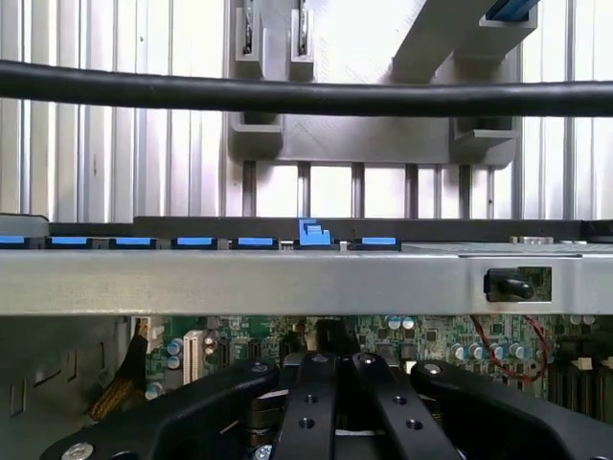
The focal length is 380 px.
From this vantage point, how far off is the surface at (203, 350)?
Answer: Maybe 248 millimetres.
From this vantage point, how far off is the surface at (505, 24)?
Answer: Maybe 234 millimetres.
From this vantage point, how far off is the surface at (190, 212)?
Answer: Maybe 271 millimetres.
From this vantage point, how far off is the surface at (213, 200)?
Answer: Maybe 272 millimetres.
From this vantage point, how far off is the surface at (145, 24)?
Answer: Maybe 269 millimetres.
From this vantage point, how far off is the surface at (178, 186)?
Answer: Maybe 271 millimetres.
